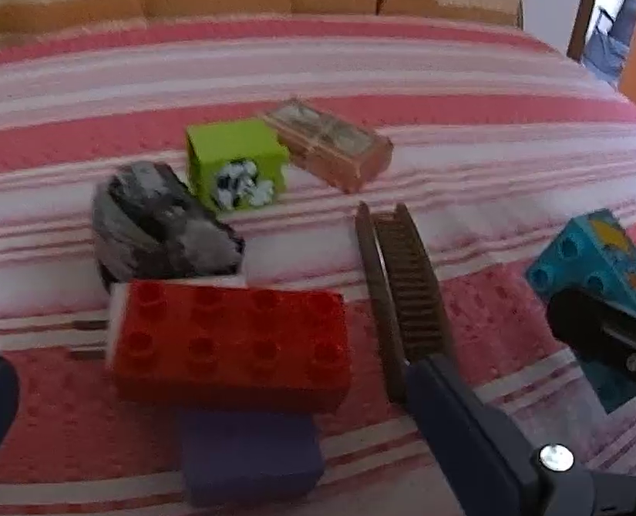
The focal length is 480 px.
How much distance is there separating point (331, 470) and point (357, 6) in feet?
1.58

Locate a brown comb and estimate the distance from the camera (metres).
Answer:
(402, 284), 0.184 metres

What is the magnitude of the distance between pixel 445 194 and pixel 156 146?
0.16 m

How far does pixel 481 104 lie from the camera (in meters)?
0.35

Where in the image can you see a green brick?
(237, 163)

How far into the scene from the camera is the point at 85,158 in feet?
0.76

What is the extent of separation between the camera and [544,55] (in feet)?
1.68

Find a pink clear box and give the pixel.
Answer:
[329, 145]

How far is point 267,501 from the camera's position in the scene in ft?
0.42

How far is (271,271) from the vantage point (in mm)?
194

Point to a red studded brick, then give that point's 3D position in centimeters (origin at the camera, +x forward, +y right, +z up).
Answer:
[233, 336], at (12.3, -2.2, -2.1)

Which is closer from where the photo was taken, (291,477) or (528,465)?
(528,465)

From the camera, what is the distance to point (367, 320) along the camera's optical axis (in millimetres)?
184

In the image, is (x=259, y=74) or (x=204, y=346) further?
(x=259, y=74)

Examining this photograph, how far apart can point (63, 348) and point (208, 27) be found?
1.150 feet

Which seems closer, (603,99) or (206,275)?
(206,275)

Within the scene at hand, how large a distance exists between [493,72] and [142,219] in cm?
39.3

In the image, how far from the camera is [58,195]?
0.21 meters

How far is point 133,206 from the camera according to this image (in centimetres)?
15.9

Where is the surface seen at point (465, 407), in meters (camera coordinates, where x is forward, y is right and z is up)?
(0.092, 0.032, -0.031)

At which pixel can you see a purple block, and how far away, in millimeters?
(248,454), 120 millimeters

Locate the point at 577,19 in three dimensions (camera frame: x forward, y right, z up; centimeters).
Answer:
(69.9, 51.2, 41.5)
